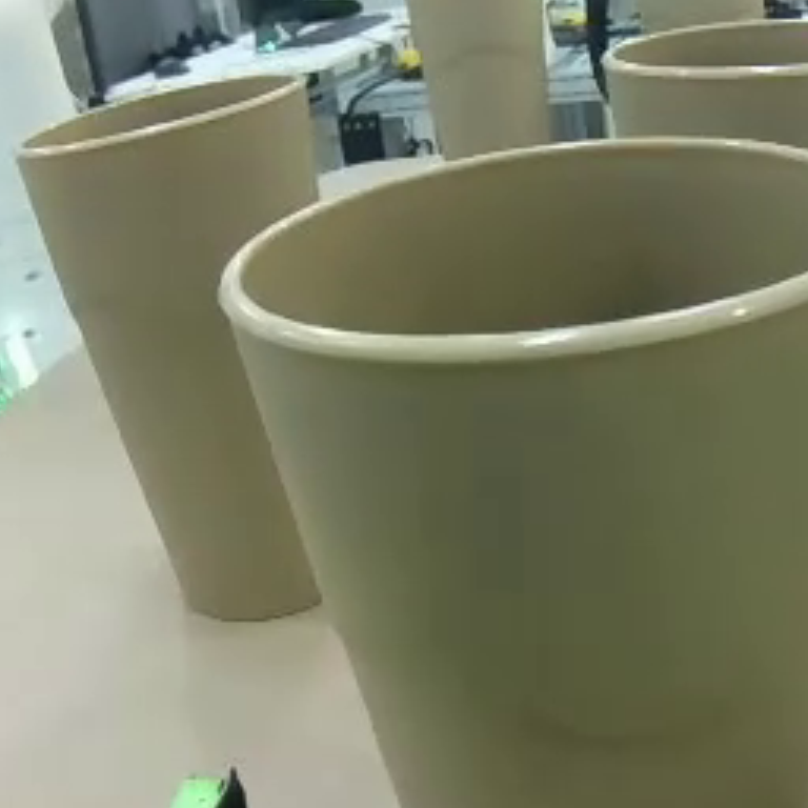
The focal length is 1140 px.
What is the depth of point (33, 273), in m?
0.83
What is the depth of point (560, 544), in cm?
12.1
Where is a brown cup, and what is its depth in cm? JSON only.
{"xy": [153, 187], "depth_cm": 28.1}
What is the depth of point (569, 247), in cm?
18.7
